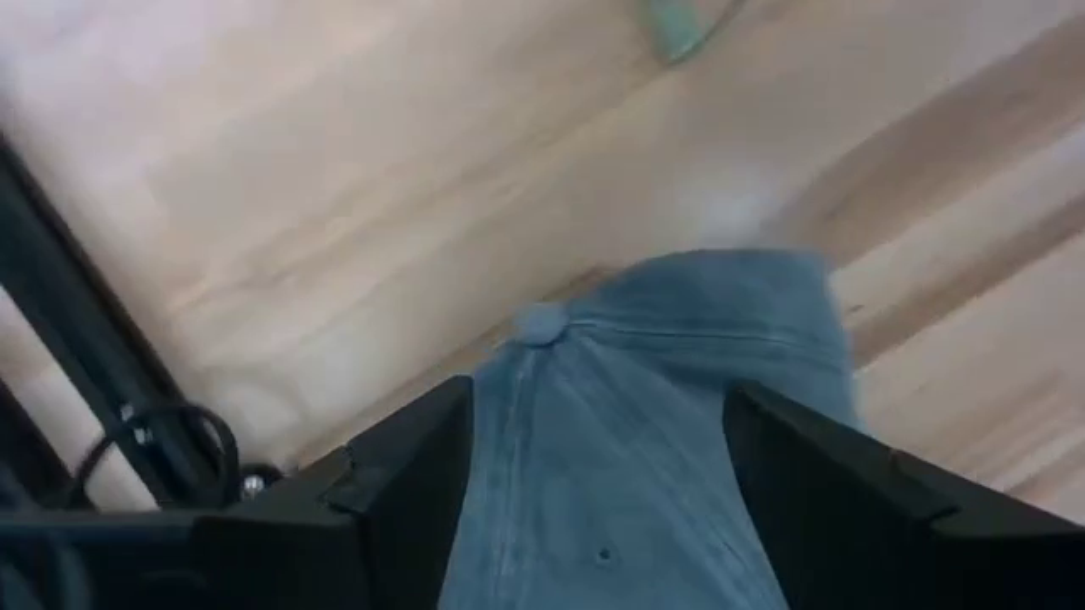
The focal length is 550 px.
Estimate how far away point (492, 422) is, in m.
0.162
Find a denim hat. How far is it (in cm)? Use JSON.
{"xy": [604, 522], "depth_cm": 15.4}
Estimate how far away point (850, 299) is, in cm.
24.2
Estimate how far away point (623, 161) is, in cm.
22.9
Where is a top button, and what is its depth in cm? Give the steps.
Pixel: (545, 319)
Edges: (516, 325), (565, 325)
Apparent size = 565 - 516 = 49 px
Real size ≈ 1.6 cm
Depth = focal length · real size / apparent size = 550 · 1.6 / 49 = 18.0 cm
